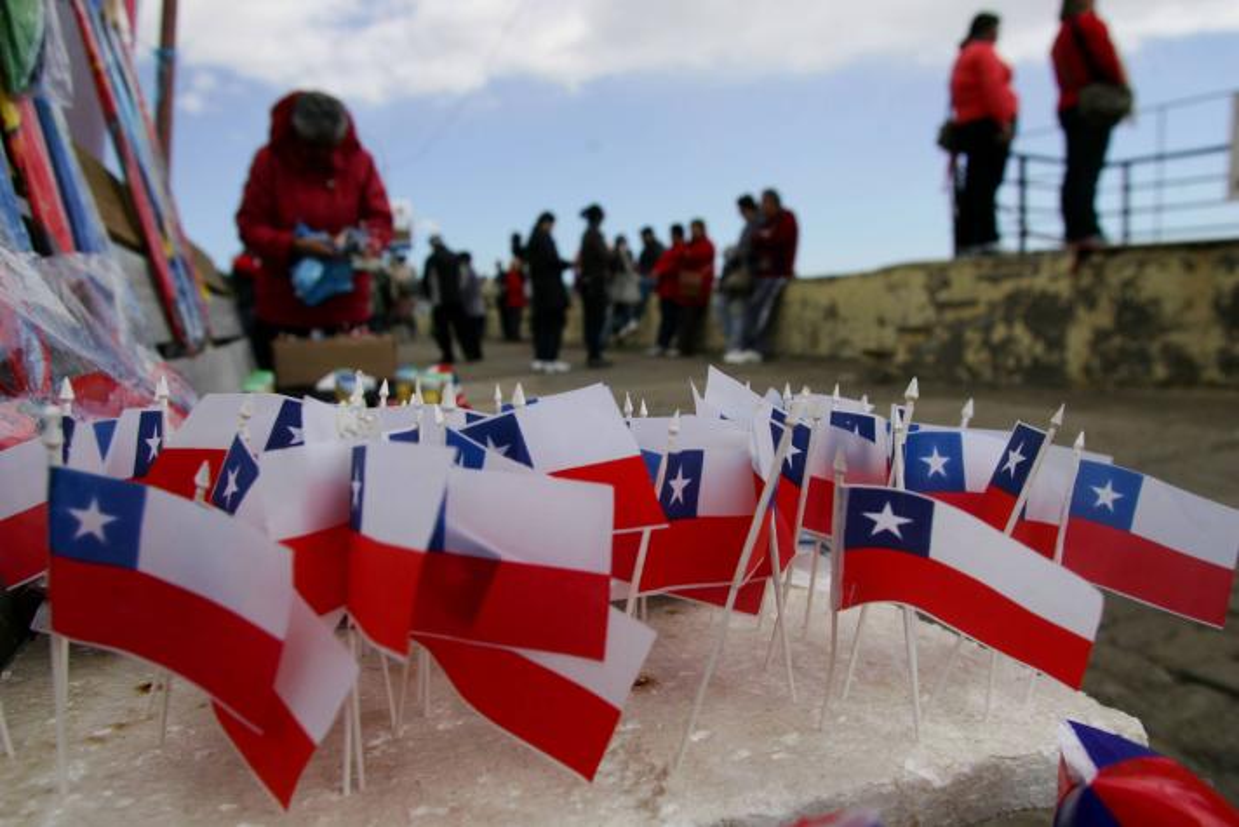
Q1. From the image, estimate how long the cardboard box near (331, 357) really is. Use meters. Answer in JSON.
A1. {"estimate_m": 0.41}

